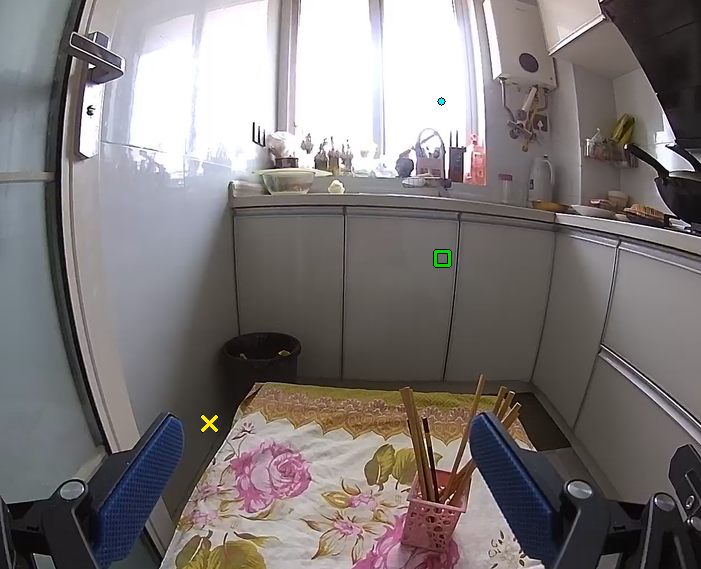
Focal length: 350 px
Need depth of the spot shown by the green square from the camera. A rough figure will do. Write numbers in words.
one hundred twenty-three centimetres
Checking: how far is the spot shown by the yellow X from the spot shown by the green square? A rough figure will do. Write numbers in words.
ninety-six centimetres
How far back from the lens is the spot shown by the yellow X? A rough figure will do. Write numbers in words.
ninety-eight centimetres
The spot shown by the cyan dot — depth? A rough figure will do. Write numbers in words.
one hundred seventy-one centimetres
